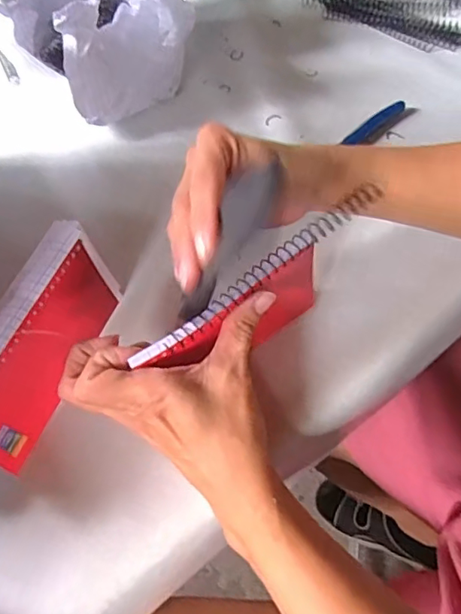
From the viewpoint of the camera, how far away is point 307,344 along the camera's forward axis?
0.376m

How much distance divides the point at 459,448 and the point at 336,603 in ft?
0.809

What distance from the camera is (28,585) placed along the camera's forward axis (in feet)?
1.062

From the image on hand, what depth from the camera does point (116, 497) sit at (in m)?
0.344

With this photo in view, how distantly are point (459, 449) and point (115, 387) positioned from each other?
12.92 inches

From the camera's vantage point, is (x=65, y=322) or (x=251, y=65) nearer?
(x=65, y=322)

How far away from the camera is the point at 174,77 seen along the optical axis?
488 millimetres

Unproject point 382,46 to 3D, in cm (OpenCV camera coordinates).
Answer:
(16.3, -28.3, 52.3)

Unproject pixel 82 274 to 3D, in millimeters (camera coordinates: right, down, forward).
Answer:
(-102, -26, 356)

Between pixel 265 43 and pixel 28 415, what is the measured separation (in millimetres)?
441

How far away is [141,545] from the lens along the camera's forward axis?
1.078 feet

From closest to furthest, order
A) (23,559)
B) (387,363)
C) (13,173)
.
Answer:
(23,559) → (387,363) → (13,173)

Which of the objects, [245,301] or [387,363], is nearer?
[245,301]

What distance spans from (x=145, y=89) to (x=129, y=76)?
26mm

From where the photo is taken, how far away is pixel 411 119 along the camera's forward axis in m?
0.470

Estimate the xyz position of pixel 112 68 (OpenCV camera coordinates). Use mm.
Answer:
(-107, -218, 434)

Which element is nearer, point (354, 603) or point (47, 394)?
point (354, 603)

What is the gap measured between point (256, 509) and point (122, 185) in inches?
11.69

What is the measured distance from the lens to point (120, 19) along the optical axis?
40.9 cm

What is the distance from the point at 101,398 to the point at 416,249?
26.0 cm

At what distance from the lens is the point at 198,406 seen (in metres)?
0.293

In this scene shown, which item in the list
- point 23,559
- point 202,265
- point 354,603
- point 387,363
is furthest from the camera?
point 387,363

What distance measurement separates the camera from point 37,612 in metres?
0.317
